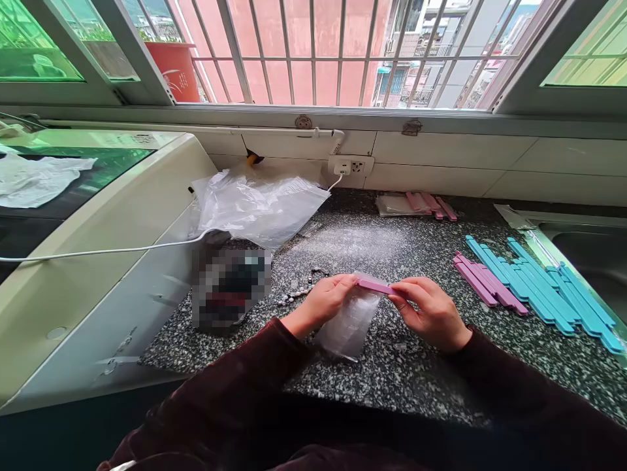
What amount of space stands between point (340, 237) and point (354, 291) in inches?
7.65

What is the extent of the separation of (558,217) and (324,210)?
22.61 inches

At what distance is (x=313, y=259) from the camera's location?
0.423 m

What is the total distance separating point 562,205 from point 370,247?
58.2cm

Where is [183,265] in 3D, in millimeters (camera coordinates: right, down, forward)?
(-269, 83, 434)

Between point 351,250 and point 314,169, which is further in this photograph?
point 314,169

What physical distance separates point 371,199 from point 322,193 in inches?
6.98

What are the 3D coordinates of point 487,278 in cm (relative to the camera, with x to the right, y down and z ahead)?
(32.0, 10.3, 37.0)

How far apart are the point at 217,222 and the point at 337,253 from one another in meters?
0.265

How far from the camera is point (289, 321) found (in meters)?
0.269

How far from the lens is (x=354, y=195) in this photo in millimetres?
593

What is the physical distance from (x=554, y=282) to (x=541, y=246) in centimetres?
12.1

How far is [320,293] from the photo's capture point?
274 millimetres

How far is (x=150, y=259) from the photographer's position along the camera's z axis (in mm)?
352

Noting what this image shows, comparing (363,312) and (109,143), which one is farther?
(109,143)

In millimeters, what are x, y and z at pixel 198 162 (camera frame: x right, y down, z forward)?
(-244, -207, 446)

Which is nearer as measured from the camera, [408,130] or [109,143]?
[109,143]

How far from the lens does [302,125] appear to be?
18.69 inches

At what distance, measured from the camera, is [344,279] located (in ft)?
0.944

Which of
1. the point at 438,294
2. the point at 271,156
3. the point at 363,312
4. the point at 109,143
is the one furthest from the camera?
the point at 271,156

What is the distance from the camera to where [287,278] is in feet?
1.288

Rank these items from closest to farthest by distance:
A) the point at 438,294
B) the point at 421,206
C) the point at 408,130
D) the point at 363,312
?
the point at 438,294 < the point at 363,312 < the point at 408,130 < the point at 421,206

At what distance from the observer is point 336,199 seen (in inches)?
22.89
